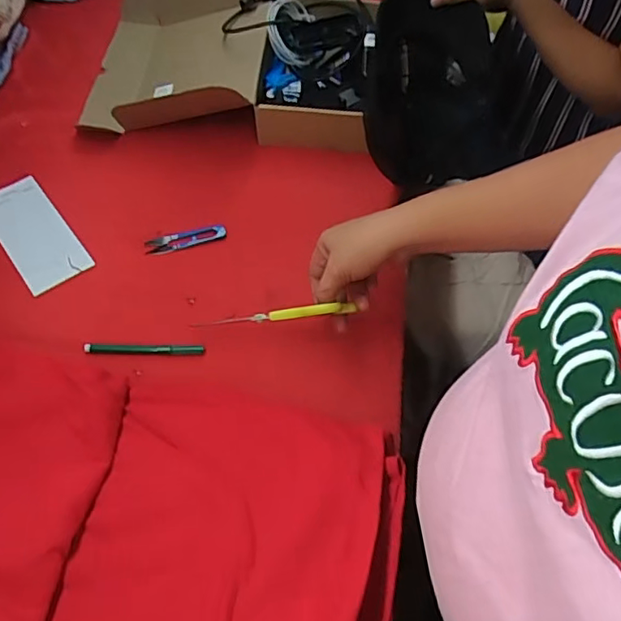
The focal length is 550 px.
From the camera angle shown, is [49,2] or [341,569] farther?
[49,2]

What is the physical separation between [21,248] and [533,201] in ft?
1.930

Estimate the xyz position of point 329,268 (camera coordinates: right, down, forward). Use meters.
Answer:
(0.018, -0.042, 0.543)

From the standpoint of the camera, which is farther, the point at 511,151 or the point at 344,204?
the point at 511,151

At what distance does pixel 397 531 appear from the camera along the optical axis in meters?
0.517

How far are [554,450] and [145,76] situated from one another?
2.741 ft

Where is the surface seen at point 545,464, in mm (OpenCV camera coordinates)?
(108, 71, 257)

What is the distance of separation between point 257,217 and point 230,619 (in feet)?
1.487

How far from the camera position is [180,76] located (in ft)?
2.822

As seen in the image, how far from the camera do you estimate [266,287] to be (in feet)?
2.265

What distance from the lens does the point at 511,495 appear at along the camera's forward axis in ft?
0.962

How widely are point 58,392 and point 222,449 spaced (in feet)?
0.565

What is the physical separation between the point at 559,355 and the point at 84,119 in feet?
2.418

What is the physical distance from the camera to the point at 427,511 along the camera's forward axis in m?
0.405

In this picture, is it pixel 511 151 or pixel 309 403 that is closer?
pixel 309 403

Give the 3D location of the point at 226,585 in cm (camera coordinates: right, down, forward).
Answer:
(-7.3, 24.0, 48.4)

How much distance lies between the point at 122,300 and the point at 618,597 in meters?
0.574

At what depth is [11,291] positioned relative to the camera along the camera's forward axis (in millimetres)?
654

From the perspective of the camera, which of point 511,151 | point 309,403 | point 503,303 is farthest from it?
point 503,303

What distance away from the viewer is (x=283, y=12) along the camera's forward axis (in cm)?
84.6

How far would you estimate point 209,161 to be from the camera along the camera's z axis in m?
0.719

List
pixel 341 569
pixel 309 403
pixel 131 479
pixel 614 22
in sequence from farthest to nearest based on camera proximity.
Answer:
pixel 614 22
pixel 309 403
pixel 131 479
pixel 341 569

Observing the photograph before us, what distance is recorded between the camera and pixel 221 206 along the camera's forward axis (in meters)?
0.704
